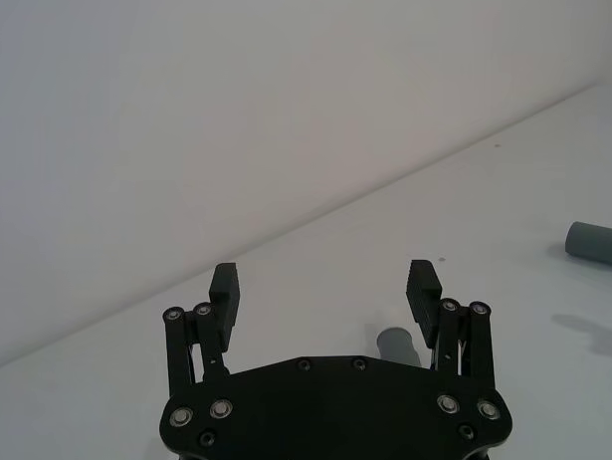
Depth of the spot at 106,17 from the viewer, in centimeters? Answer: 27.9 cm
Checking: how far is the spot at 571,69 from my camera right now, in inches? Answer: 25.2 in
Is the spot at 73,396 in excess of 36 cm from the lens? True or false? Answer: false
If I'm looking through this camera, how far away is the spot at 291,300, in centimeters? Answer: 32.8 cm
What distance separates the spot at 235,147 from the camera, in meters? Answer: 0.375 m
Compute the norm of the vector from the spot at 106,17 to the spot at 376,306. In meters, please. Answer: 0.292 m
